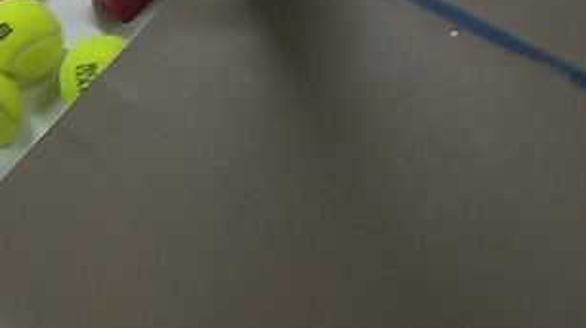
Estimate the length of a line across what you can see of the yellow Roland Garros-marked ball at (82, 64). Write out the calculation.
True size ≈ 5.7 cm
Endpoints: (59, 88), (113, 34)
Size in pixels = √((113 - 59)² + (88 - 34)²) = 76 px
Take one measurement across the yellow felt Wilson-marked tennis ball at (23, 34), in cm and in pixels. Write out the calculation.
True size ≈ 6.4 cm
Endpoints: (1, 71), (43, 2)
Size in pixels = √((43 - 1)² + (71 - 2)²) = 81 px
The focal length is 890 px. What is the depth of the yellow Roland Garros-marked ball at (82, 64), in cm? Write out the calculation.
Distance from the camera = focal length × true size / size in pixels = 890 × 5.7 / 76 = 66.8 cm
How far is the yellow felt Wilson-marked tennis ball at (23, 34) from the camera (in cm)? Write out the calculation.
Distance from the camera = focal length × true size / size in pixels = 890 × 6.4 / 81 = 70.3 cm
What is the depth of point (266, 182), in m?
0.512
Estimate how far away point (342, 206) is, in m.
0.492
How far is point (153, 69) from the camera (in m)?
0.569
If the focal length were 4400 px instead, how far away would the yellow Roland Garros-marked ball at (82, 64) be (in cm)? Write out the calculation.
Distance from the camera = focal length × true size / size in pixels = 4400 × 5.7 / 76 = 330.0 cm
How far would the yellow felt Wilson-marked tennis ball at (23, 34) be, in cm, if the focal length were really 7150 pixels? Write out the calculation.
Distance from the camera = focal length × true size / size in pixels = 7150 × 6.4 / 81 = 564.9 cm
